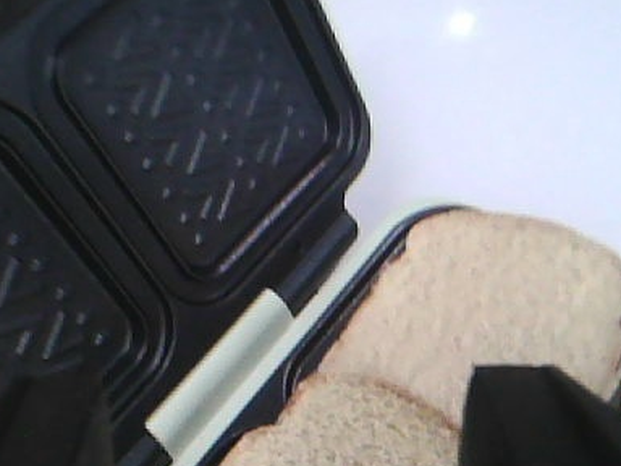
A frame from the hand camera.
How far away from the viewer does the surface at 29,198 sit in cm? Roughly is fine. Answer in JSON.
Answer:
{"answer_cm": 26}
The surface at 29,198 and the surface at 114,70: distance in cm? Roughly is fine. Answer in JSON.
Answer:
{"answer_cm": 5}
When you look at this photo, can you tell me which of the two, the surface at 114,70 or the surface at 586,191, is positioned farther away from the camera that took it? Answer in JSON.
Answer:
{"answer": "surface at 586,191"}
Hey, which is nearer the camera, the surface at 387,421 or the surface at 524,267? Answer in JSON.
Answer:
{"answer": "surface at 387,421"}
What is the depth value of the surface at 126,180 in cm? Roughly is fine. Answer in JSON.
Answer:
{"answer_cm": 29}
For this image, determine the depth of the surface at 125,264. Use cm. Roughly is fine. Answer in JSON.
Answer:
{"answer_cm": 29}
